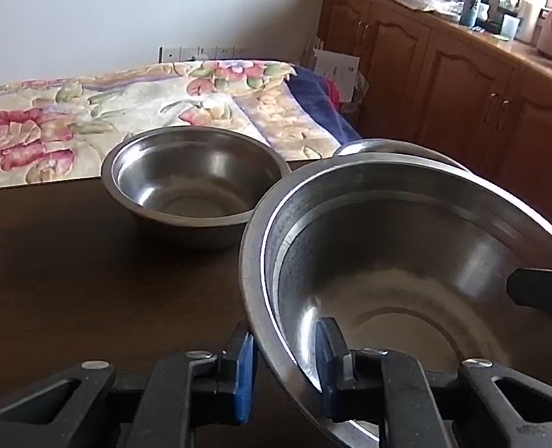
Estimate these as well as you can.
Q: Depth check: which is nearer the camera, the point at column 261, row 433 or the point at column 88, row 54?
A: Out of the point at column 261, row 433 and the point at column 88, row 54, closest to the camera is the point at column 261, row 433.
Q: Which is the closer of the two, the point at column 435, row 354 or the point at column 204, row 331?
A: Of the two, the point at column 435, row 354 and the point at column 204, row 331, the one nearest the camera is the point at column 435, row 354.
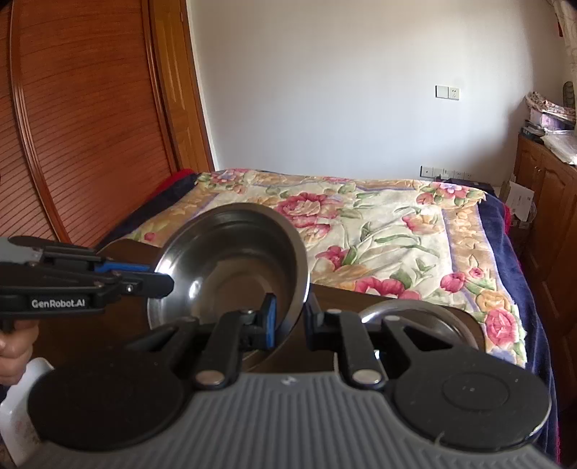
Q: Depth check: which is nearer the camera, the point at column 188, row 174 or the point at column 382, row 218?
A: Out of the point at column 188, row 174 and the point at column 382, row 218, closest to the camera is the point at column 382, row 218.
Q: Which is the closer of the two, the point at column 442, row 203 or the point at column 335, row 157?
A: Of the two, the point at column 442, row 203 and the point at column 335, row 157, the one nearest the camera is the point at column 442, row 203.
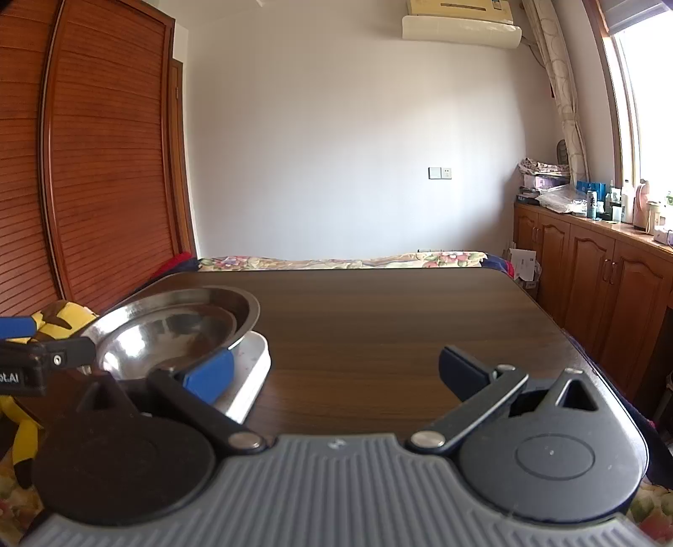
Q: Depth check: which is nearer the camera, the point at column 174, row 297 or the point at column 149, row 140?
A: Out of the point at column 174, row 297 and the point at column 149, row 140, closest to the camera is the point at column 174, row 297.
